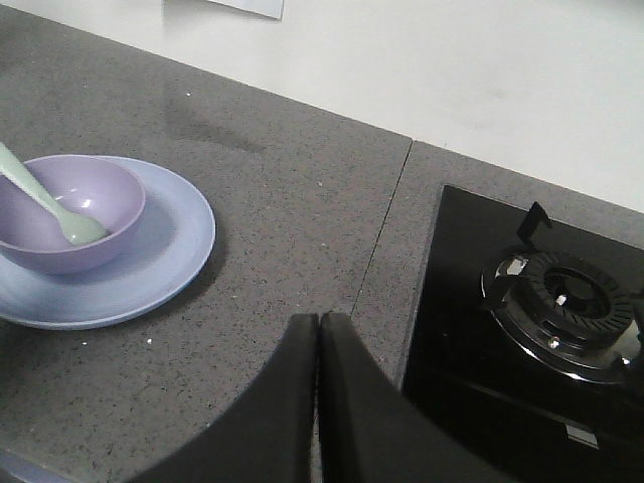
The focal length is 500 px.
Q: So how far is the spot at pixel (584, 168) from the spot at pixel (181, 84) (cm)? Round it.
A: 59 cm
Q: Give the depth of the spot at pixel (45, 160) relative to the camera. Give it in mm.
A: 464 mm
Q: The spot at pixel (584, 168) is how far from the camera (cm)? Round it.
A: 70 cm
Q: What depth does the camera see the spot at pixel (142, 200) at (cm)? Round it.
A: 44 cm
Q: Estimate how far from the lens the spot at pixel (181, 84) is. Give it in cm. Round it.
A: 74 cm
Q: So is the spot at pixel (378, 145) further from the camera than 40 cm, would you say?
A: Yes
